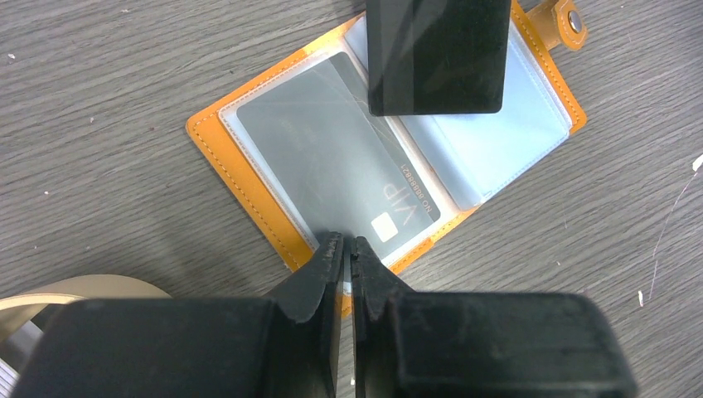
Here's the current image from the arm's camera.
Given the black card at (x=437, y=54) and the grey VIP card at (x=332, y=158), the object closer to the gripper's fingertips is the grey VIP card.
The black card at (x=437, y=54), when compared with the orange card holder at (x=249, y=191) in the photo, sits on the right.
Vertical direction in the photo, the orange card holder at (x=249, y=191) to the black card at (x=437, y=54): up.
